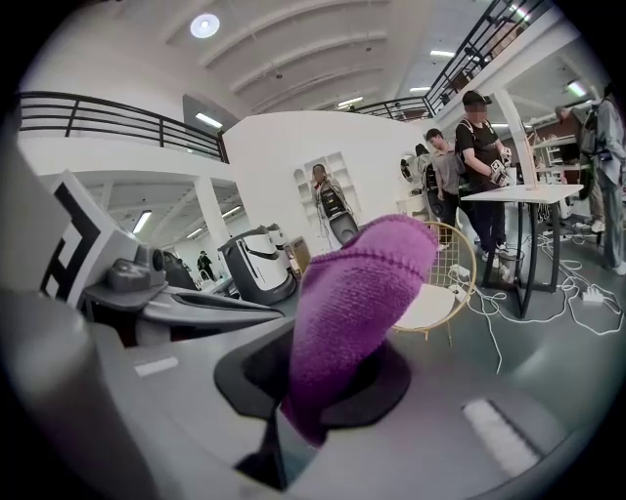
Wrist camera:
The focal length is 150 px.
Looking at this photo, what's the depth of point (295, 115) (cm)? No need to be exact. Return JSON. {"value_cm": 224}
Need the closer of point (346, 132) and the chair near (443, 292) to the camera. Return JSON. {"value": "chair near (443, 292)"}
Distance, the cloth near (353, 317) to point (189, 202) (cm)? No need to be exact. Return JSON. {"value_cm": 437}
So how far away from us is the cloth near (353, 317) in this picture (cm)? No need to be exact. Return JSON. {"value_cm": 6}
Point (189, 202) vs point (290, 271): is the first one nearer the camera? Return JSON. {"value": false}
